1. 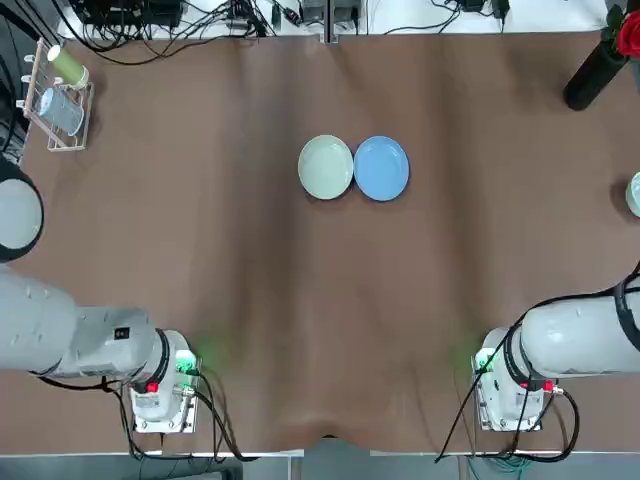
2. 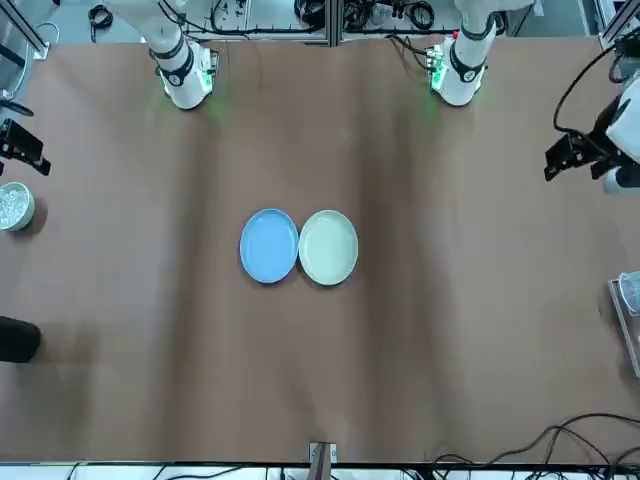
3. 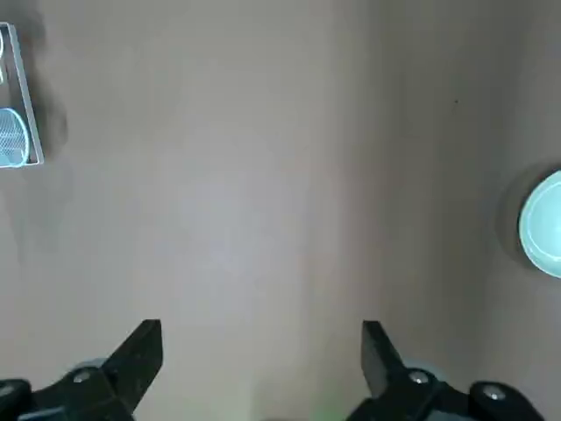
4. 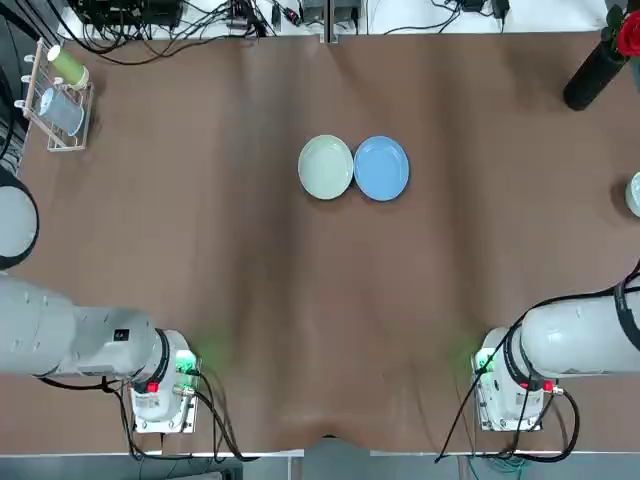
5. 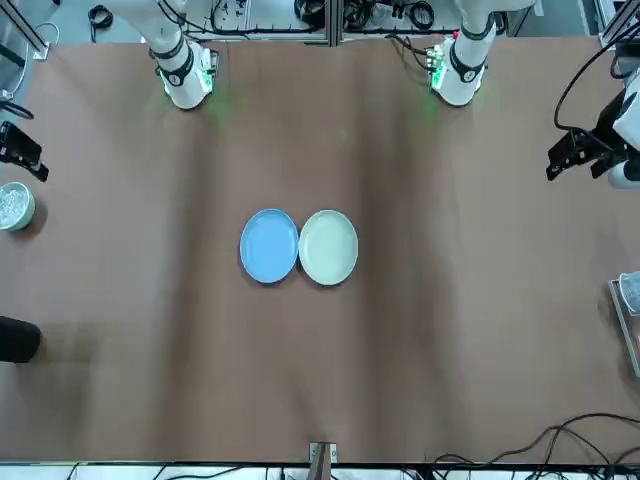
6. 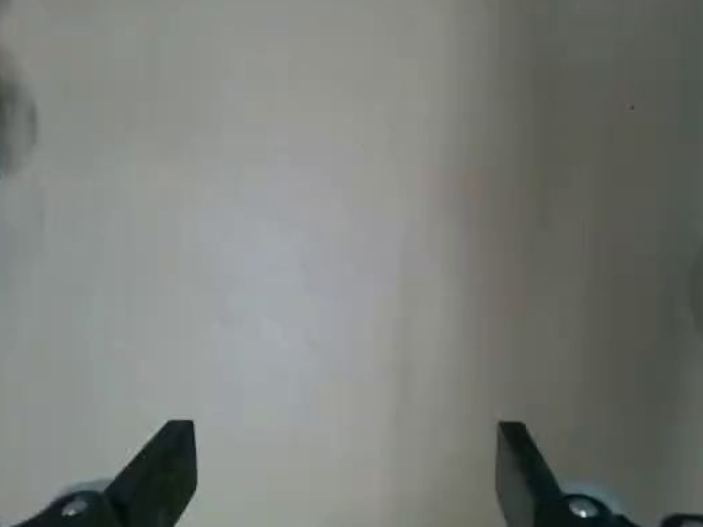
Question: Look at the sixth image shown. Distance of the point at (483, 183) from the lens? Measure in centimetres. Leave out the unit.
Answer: 58.3

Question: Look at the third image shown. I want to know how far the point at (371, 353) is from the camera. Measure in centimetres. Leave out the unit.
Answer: 12.3

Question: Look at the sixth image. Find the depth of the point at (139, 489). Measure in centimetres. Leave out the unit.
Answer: 11.2

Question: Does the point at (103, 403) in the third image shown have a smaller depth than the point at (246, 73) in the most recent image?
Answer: Yes.

